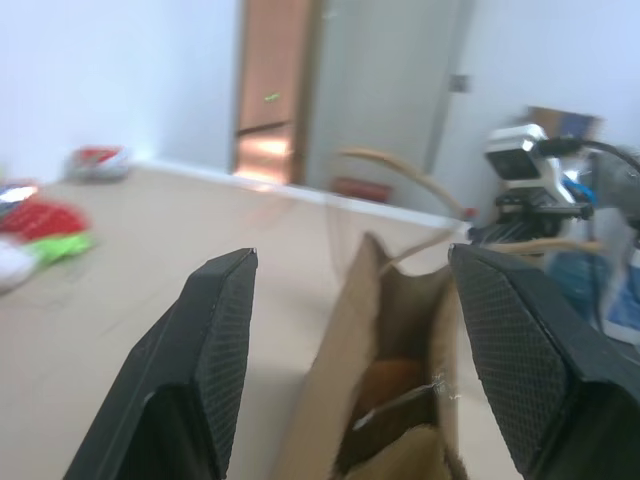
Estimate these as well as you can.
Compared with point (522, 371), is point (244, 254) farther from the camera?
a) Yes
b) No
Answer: a) Yes
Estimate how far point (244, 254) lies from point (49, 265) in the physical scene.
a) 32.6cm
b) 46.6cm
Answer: b) 46.6cm
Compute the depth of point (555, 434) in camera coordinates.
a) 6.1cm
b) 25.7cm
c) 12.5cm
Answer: a) 6.1cm
